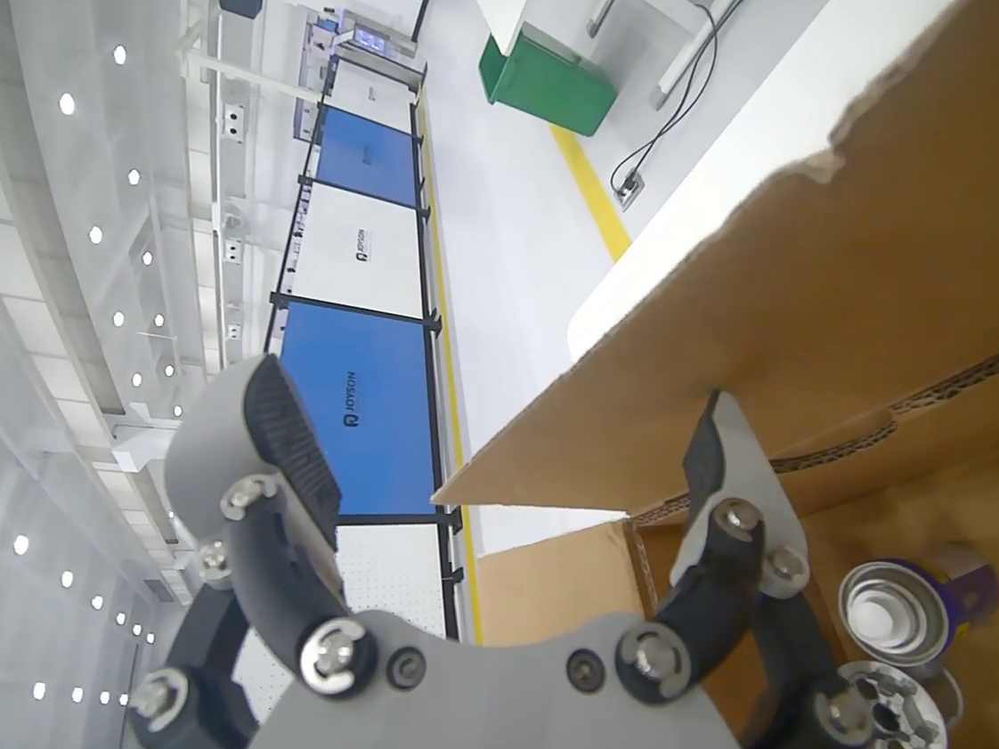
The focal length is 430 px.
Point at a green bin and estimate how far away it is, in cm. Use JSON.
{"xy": [551, 81], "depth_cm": 151.4}
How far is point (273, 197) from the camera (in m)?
7.642
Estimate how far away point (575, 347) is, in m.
0.577
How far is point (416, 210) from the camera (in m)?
3.919
